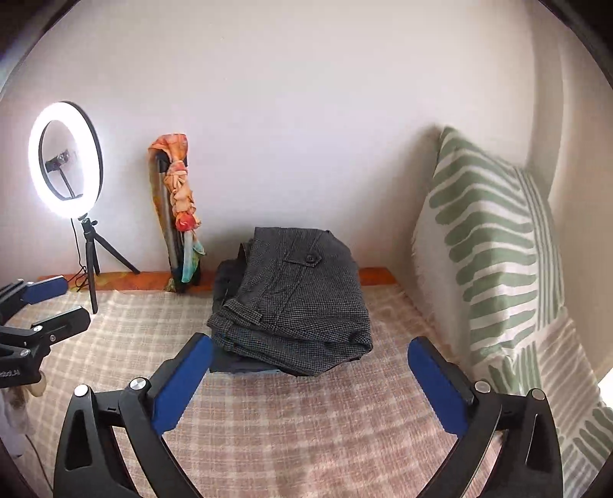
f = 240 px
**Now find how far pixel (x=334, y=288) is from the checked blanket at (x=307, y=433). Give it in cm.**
22 cm

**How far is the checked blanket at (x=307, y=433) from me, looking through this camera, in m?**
0.27 m

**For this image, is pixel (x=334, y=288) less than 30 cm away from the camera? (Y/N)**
N

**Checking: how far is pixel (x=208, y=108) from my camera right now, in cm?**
35 cm

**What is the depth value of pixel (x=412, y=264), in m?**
0.57 m

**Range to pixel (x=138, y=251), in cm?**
48 cm

